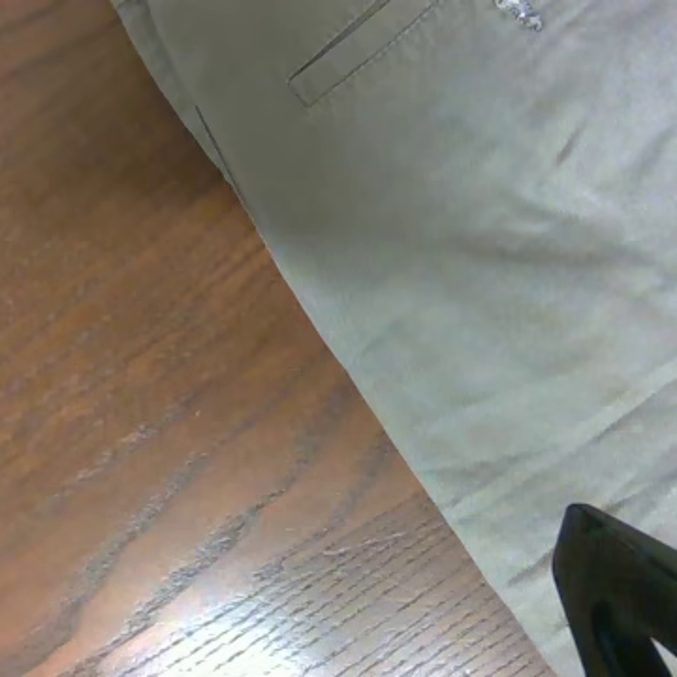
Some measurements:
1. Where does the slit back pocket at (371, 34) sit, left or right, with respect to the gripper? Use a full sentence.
The slit back pocket at (371, 34) lies to the gripper's right.
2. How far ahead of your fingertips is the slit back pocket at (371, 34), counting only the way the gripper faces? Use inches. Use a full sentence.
The gripper's remaining advance to be level with the slit back pocket at (371, 34) is 5.4 inches.
